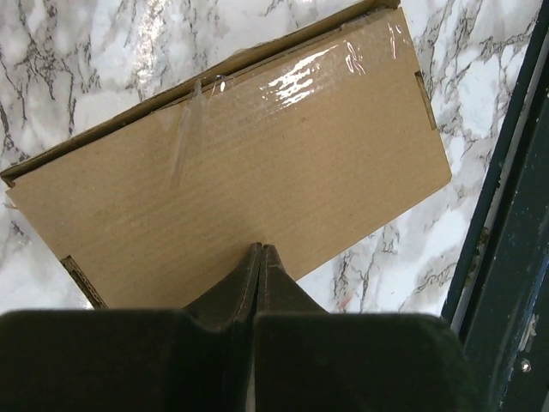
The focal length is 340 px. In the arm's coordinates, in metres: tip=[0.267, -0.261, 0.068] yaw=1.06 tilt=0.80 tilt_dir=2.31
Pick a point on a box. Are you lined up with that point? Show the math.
Box: pixel (302, 143)
Going straight down, the gripper lands at: (238, 231)
Error right in the image ~ 0.019 m
Error up in the image ~ 0.047 m
Image right, in the arm's axes = (cos(yaw), sin(yaw)) = (cos(1.06), sin(1.06)) = (0.489, 0.872)
Image up, in the arm's axes = (-sin(yaw), cos(yaw)) = (-0.872, 0.489)
Move = error right * image right + error up * image up = 0.019 * (0.489, 0.872) + 0.047 * (-0.872, 0.489) = (-0.032, 0.040) m
Goal = tip + move = (0.267, -0.261) + (-0.032, 0.040) = (0.235, -0.221) m
Distance to move = sqrt((-0.032)**2 + 0.040**2) = 0.051 m
Lined up (within 0.02 m)? 0.051 >= 0.02, so no
